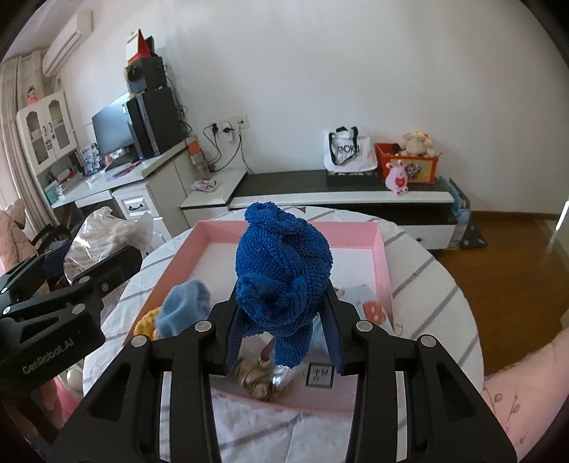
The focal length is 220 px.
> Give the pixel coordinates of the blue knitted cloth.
[285, 263]
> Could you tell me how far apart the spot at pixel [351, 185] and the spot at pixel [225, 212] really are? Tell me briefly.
Approximately 663 millimeters.
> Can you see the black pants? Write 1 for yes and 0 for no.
0
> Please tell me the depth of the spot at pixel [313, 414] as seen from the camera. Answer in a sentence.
It's about 144 millimeters away.
